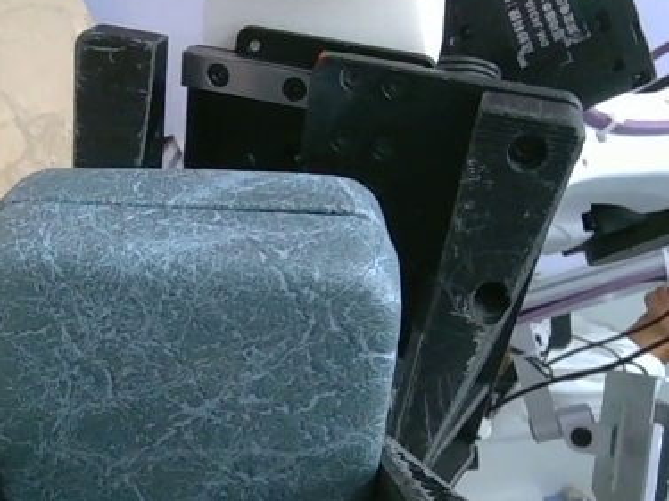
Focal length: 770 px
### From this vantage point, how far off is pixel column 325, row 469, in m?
0.11m.

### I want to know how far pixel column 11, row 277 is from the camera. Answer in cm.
10cm.

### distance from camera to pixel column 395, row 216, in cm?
19cm.

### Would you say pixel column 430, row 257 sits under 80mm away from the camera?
No.

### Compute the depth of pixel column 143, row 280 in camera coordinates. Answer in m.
0.10m.

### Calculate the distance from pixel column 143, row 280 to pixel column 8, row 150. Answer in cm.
45cm.

